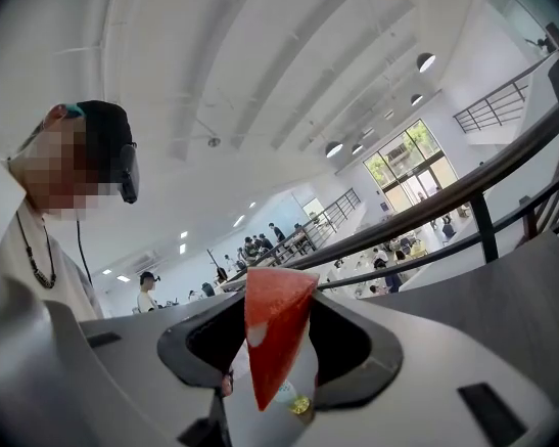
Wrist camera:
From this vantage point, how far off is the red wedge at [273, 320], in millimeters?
74 mm
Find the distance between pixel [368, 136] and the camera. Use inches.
206.0 in
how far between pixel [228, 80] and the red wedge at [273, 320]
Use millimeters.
3050 mm
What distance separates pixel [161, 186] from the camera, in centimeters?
269.9 cm
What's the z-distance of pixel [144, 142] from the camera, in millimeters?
1821 mm
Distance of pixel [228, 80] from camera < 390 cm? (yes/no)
Yes
